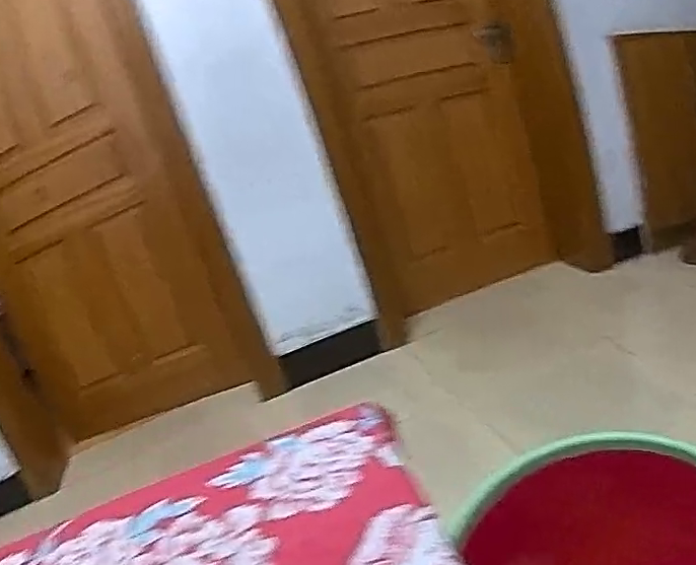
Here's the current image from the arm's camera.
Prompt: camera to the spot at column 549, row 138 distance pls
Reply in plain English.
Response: Relative to the camera, the spot at column 549, row 138 sits at a depth of 2.29 meters.

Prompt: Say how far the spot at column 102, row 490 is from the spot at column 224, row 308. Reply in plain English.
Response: Measured in 3D, the distance from the spot at column 102, row 490 to the spot at column 224, row 308 is 0.71 meters.

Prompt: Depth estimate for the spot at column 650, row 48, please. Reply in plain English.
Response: The spot at column 650, row 48 is at a depth of 2.11 meters.

